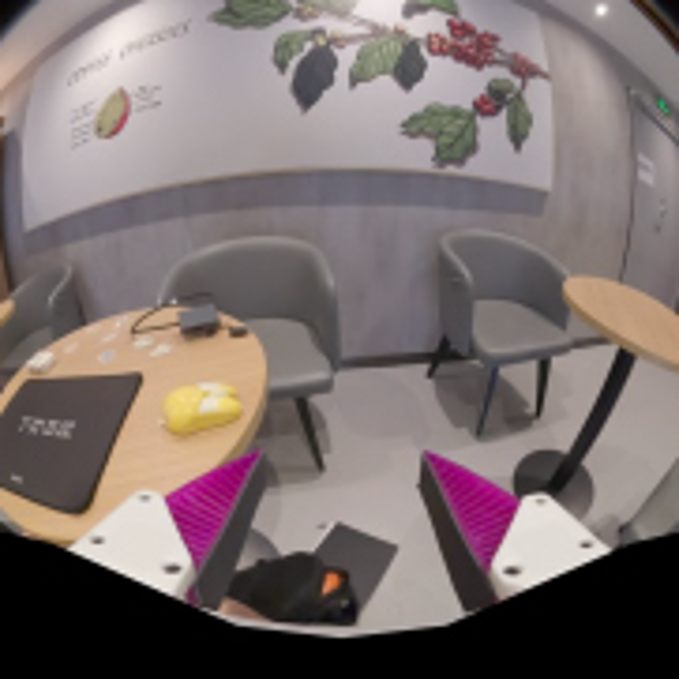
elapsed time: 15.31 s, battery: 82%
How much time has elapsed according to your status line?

15.31 s

From the grey chair at (268,298), how far is the leafy mural at (392,65)? Roughly is fine. Say it as you would aloud.

One hundred nineteen centimetres.

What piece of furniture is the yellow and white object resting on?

a round wooden table

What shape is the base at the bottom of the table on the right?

The base is a flat, round disc.

What's the range from the camera to the grey chair at (268,298)? Roughly is fine. Say it as you would aloud.

One hundred thirty-three centimetres.

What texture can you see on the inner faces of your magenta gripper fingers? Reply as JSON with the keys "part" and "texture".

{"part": "gripper fingers", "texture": "ridged"}

